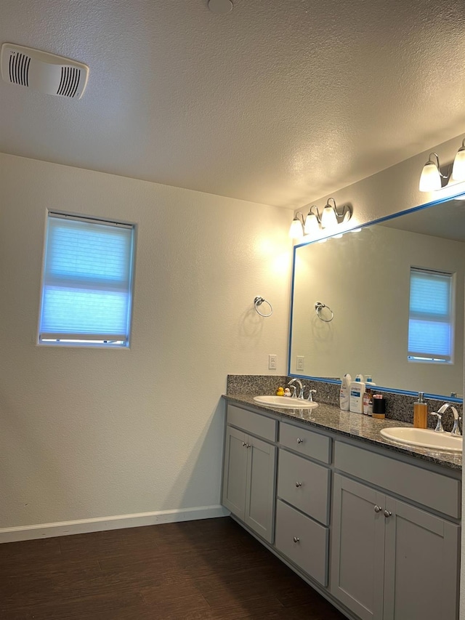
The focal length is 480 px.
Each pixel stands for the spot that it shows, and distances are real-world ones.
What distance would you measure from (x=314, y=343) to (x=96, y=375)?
1.56 metres

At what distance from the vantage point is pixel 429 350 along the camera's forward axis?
2582mm

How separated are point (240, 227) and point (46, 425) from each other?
6.38 feet

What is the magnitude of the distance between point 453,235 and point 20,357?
2.59 metres

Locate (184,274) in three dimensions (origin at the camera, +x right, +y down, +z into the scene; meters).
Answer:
(-0.34, -0.26, 3.47)

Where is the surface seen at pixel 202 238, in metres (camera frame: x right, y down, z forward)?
(-0.22, -0.53, 3.53)

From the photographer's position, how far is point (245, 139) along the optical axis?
2615 millimetres

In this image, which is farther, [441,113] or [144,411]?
[144,411]

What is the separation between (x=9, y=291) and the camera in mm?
2967

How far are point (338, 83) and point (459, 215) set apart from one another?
0.93 meters

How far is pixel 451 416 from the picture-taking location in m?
2.40

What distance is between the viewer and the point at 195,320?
350cm

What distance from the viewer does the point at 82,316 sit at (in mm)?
3217

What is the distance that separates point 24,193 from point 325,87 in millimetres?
1968

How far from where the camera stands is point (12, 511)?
9.64 feet

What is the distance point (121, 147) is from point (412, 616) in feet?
8.77

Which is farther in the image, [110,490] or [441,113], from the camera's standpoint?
[110,490]

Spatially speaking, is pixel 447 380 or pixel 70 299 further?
pixel 70 299

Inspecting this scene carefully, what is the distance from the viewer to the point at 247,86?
211 cm

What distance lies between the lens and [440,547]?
68.0 inches

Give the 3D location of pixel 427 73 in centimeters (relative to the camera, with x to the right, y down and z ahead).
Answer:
(79, -95, 193)
